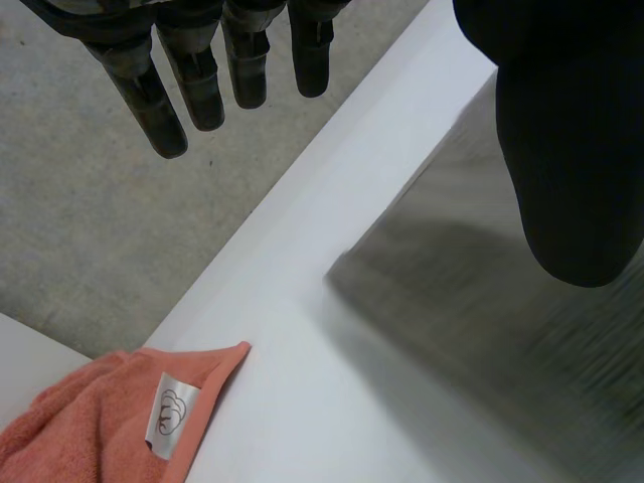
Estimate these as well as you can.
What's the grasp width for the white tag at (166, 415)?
roughly 2.5 centimetres
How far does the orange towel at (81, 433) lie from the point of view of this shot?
roughly 34.3 centimetres
